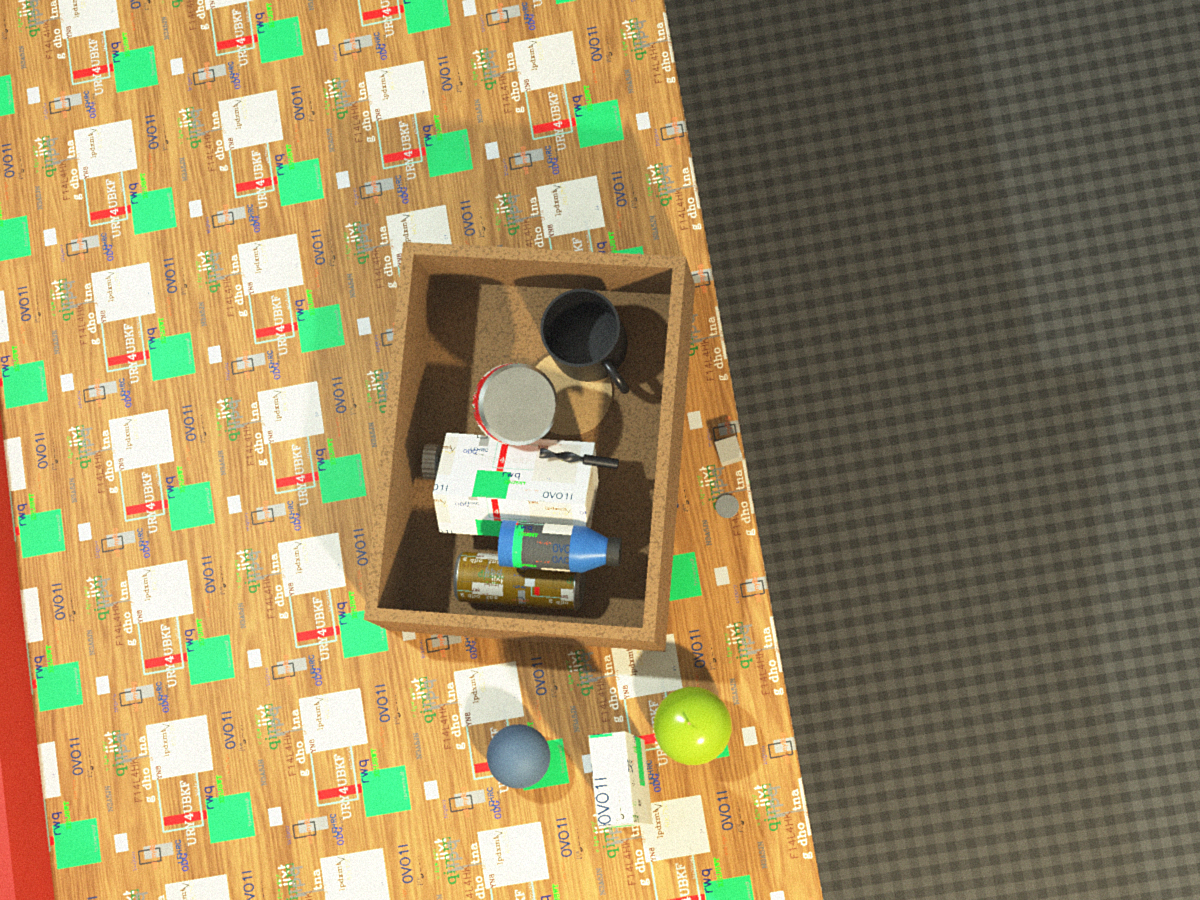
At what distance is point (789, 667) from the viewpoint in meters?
2.959

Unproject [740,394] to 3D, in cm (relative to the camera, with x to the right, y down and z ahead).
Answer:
(19.1, -7.5, 303.2)

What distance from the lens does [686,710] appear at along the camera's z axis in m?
2.274

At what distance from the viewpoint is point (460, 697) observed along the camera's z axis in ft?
7.803

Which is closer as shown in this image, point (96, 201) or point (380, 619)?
point (380, 619)

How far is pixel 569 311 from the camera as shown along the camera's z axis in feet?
7.933

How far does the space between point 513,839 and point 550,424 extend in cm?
43.9

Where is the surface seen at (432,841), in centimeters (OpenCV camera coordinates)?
(-17.7, 41.4, 235.5)

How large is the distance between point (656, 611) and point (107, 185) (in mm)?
820

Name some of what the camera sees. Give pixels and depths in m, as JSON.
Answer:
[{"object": "block", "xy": [729, 451], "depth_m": 2.365}, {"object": "can", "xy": [515, 584], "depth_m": 2.336}]

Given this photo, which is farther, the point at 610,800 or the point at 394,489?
the point at 394,489

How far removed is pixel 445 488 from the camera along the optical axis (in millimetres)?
2302

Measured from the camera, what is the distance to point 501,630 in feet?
7.444

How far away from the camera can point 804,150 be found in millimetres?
3080

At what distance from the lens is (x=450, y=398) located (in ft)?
7.986

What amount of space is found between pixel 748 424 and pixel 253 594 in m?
0.853

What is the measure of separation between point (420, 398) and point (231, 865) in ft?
1.768

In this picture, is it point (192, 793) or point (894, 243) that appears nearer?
point (192, 793)
